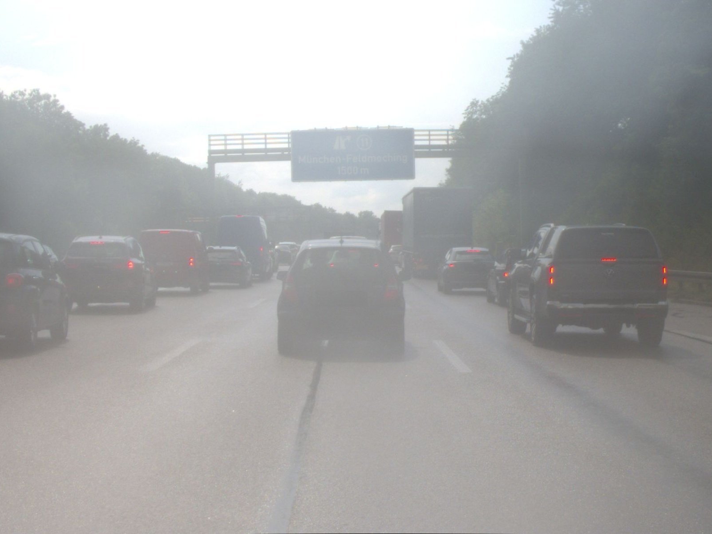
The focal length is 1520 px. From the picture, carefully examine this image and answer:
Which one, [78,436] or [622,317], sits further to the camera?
[622,317]

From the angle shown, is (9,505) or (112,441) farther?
(112,441)

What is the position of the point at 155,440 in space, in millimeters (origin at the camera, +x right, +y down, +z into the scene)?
(-1537, 1320, 11714)

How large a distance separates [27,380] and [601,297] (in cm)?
846

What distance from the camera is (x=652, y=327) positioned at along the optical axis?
21.3 meters

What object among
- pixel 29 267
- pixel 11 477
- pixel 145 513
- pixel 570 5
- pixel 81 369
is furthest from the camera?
pixel 570 5

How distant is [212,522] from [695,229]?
1977 inches

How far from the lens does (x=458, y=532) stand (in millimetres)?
8083

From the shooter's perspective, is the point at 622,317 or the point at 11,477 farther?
the point at 622,317

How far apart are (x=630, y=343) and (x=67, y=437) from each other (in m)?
11.3

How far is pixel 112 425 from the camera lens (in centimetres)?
1271

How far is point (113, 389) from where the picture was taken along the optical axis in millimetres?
15774

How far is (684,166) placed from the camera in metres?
59.8

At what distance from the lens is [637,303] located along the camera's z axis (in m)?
21.3

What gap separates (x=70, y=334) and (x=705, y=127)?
40.4 meters

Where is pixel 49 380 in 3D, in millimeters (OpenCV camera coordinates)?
(-3360, 1234, 16744)

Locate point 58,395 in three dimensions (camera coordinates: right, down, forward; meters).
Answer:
(-2.95, 1.27, 15.21)

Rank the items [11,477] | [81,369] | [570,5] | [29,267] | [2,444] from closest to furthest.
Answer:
[11,477] < [2,444] < [81,369] < [29,267] < [570,5]

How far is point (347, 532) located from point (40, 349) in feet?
44.1

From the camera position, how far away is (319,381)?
55.3ft

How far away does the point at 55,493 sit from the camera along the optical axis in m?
9.29

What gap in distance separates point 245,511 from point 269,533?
2.10 ft

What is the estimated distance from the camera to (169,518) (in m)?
8.35
